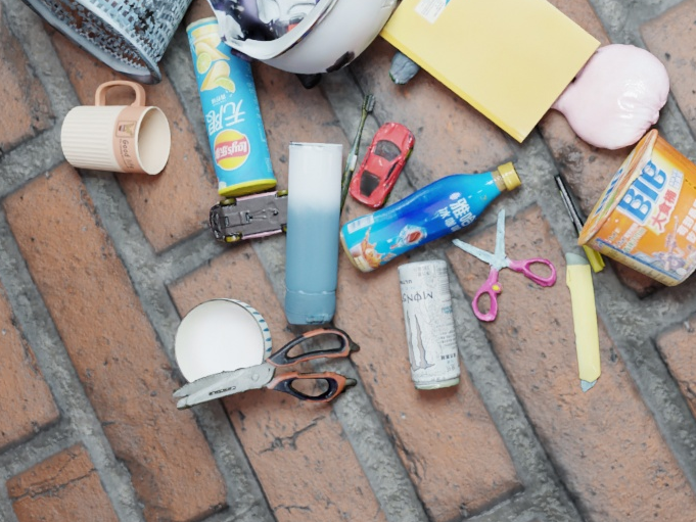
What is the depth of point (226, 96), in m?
1.112
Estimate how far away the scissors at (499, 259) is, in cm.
110.7
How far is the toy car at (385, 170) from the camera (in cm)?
113.0
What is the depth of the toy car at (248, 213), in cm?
115.7
